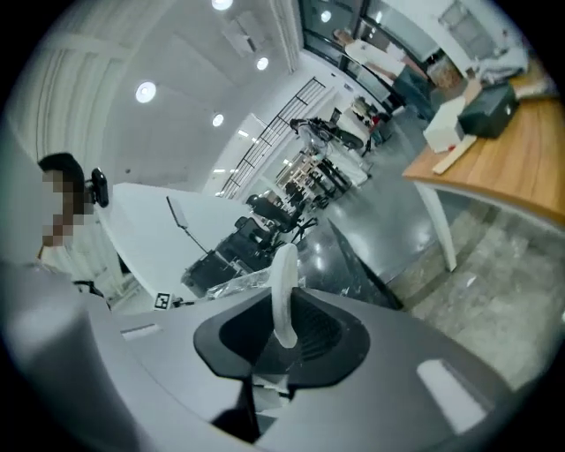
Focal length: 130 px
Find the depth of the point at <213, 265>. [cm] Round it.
Looks like 152 cm.
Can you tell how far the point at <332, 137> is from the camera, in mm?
Roughly 1649 mm from the viewpoint.
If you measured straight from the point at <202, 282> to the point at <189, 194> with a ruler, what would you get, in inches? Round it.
Estimated: 110 in.
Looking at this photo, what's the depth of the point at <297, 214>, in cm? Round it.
Estimated at 207 cm.
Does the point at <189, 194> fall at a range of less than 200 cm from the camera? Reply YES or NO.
NO.
